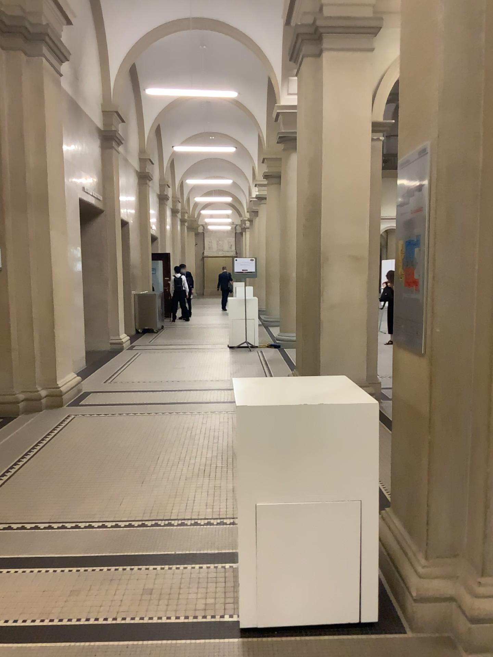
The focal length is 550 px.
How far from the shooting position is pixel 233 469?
2352mm

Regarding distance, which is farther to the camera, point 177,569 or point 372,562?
point 177,569

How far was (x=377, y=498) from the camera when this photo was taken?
2.48m

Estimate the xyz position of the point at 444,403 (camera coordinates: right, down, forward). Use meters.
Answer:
(0.85, 0.35, 2.34)

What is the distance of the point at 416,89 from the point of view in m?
2.39

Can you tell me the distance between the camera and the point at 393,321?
8.75 feet

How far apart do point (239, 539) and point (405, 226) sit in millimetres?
1577

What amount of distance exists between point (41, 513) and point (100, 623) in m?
1.26

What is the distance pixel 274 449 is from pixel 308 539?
416mm

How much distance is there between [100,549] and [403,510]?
165 centimetres

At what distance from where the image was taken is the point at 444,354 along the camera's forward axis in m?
2.32

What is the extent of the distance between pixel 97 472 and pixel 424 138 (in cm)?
322

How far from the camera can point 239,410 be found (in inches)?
90.7

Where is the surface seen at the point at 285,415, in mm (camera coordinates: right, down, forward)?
(163, 390, 2252)

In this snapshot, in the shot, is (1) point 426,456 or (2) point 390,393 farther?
(2) point 390,393

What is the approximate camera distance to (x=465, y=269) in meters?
2.22

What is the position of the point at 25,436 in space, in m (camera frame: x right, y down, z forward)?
(-1.98, 1.03, 4.90)

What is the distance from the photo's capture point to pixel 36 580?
2.72 meters

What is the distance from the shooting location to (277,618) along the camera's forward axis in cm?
233

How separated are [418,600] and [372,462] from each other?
64 centimetres
